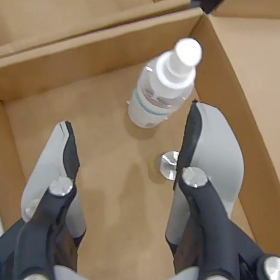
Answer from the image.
Prompt: Tell me the distance from the camera to the surface at (x=208, y=221). (in centimeters)
Response: 7.7

Prompt: How far does the surface at (x=45, y=235) lie from the point of view of this shot? (in centimeters)
Response: 7.3

Prompt: Camera distance of the surface at (x=146, y=130)? (in centimeters)
Response: 27.0

Prompt: How far does the camera sit from the small white spray bottle seen at (x=164, y=87)? (in centimeters)
Response: 16.0

Prompt: Range to the surface at (x=215, y=71)? (in centimeters)
Response: 24.2

Prompt: What distance is the surface at (x=88, y=240) from the camera at? (in centimeters)
Response: 24.8

Prompt: So how far is the small white spray bottle seen at (x=164, y=87) from the surface at (x=79, y=78)? (in centimeters)
Response: 13.3

Prompt: The surface at (x=79, y=78) — depth? (in centimeters)
Response: 26.1

